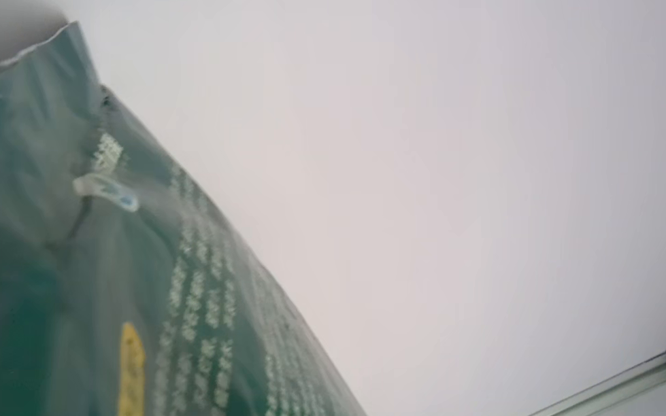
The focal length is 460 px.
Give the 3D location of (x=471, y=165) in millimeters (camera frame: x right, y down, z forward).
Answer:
(85, -24, 335)

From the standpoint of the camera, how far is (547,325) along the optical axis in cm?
54.8

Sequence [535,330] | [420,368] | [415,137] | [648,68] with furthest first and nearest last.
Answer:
[535,330] > [420,368] > [648,68] > [415,137]

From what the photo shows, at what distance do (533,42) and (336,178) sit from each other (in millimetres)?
127

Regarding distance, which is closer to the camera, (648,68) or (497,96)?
(497,96)

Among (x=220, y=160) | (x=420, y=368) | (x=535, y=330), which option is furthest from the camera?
(x=535, y=330)

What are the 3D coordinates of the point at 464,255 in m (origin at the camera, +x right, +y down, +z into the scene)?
(0.097, 0.038, 0.394)

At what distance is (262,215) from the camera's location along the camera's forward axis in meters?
0.272

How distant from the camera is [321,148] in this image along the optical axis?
26.7cm

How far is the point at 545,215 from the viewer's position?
1.360ft

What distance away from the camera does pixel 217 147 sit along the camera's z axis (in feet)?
0.766

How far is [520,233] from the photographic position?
16.21 inches

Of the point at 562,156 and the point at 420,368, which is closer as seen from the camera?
the point at 562,156

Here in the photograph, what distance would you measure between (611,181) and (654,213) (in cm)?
10.2

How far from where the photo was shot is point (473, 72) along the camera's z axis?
290 millimetres

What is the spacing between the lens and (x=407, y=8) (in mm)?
246

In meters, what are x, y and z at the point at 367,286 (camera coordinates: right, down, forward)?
(0.023, 0.057, 0.358)

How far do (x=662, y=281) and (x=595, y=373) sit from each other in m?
0.185

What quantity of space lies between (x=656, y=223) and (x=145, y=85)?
49.3cm

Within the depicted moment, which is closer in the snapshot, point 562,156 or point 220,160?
point 220,160

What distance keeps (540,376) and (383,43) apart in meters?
0.534

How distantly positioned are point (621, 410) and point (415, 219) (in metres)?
0.641

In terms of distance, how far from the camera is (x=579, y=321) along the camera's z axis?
58.4cm
